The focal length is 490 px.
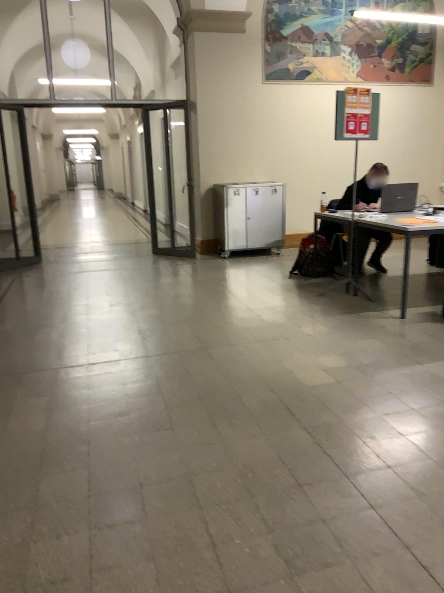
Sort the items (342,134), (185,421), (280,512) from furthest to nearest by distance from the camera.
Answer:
(342,134) → (185,421) → (280,512)

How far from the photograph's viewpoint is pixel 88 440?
7.54 feet

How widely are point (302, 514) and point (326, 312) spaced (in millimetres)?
2506

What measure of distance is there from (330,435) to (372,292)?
2.65m

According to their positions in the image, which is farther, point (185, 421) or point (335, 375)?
point (335, 375)

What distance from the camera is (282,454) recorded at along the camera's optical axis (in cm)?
214

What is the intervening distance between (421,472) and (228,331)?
6.44 feet

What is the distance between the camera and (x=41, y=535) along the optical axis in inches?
67.2

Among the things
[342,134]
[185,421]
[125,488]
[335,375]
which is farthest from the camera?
[342,134]

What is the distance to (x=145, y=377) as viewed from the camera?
2973 mm

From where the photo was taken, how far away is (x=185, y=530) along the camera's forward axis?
67.2 inches

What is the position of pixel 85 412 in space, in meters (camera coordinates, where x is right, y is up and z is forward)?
(-0.71, -0.64, 2.57)

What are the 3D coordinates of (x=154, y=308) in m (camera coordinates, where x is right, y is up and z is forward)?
(-0.59, -0.16, 4.38)

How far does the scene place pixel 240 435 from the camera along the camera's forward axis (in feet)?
7.55

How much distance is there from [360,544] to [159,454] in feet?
3.02

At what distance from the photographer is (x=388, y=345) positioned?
3.40 metres

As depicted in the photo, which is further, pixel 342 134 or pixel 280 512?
pixel 342 134

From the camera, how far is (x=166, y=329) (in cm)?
384

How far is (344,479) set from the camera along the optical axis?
6.40 feet

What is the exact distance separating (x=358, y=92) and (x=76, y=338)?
124 inches

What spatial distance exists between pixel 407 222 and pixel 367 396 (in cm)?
197

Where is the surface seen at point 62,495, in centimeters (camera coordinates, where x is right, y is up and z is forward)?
(-61, -79, 191)
